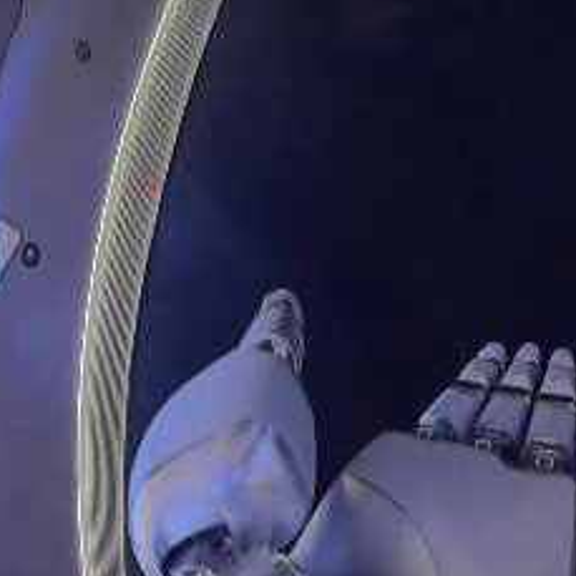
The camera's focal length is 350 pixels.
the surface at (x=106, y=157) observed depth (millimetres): 1329
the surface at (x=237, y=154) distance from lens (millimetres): 1022
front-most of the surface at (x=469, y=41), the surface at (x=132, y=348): surface at (x=469, y=41)
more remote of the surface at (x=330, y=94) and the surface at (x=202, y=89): surface at (x=202, y=89)
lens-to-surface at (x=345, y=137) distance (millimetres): 723
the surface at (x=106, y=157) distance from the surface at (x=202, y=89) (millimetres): 460
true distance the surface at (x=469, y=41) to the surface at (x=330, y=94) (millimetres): 352
